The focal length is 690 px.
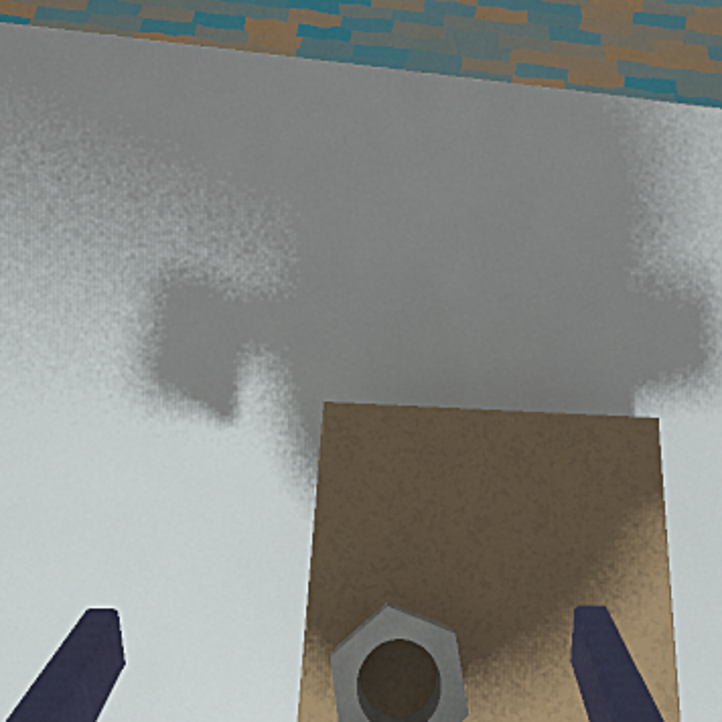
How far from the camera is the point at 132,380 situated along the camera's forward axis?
220 mm

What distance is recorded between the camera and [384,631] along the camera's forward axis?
14.5cm

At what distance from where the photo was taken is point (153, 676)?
0.199 meters

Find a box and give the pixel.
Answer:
(487, 572)

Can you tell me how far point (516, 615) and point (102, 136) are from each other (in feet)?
0.664

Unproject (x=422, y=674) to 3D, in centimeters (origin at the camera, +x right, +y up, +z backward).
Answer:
(1.4, -6.8, -15.6)

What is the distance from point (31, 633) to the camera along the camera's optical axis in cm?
20.3

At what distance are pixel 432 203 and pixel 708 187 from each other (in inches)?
3.80

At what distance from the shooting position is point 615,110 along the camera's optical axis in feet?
0.779

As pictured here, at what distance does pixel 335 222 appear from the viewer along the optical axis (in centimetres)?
23.0

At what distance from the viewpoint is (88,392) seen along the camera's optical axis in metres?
0.219

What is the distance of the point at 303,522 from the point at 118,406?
6.7cm

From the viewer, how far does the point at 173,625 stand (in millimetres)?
202

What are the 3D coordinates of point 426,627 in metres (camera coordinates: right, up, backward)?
(0.014, -0.054, -0.145)
